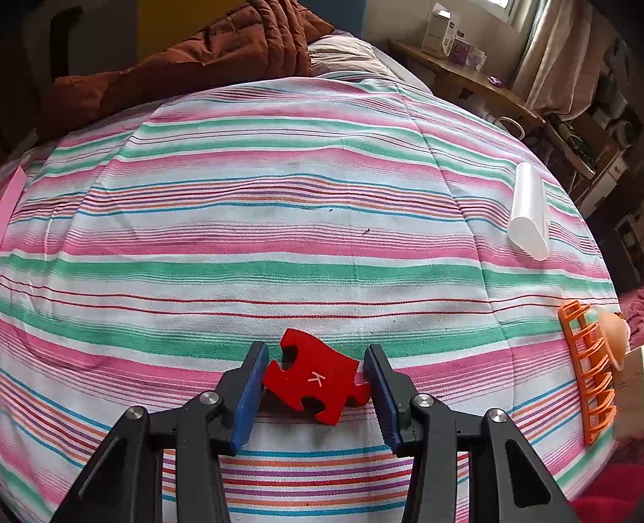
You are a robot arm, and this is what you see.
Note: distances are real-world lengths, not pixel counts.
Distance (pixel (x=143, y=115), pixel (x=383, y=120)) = 30.4 cm
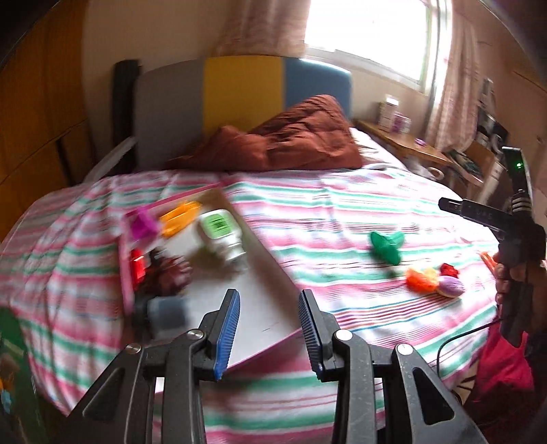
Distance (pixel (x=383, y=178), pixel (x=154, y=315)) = 62.5 cm
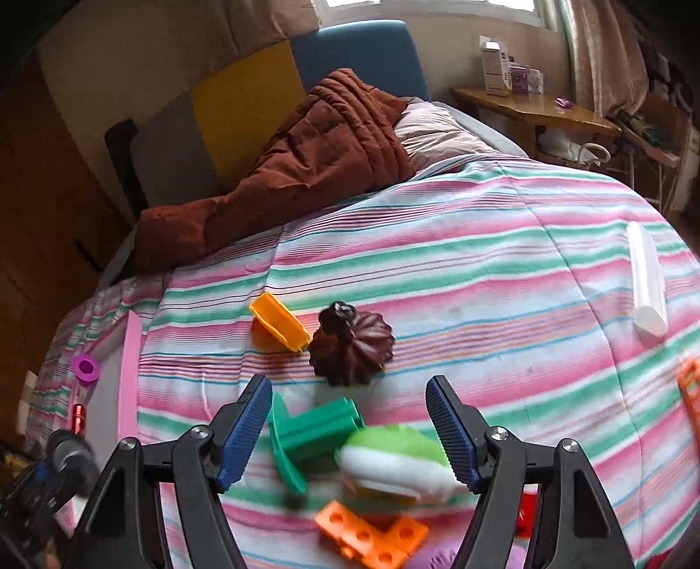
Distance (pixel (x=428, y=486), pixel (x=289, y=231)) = 31.7 cm
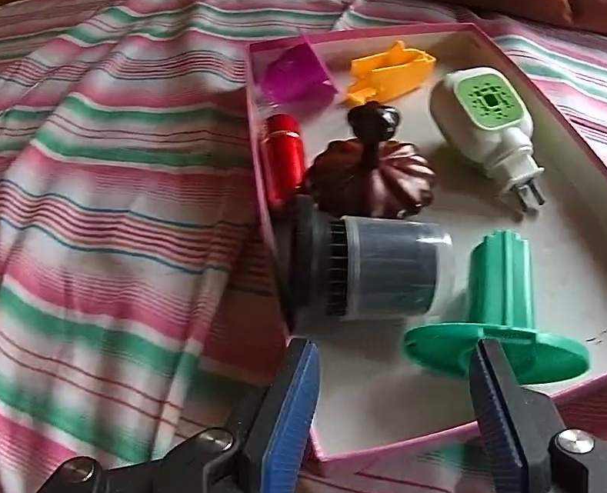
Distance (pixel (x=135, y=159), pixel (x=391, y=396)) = 22.9 cm
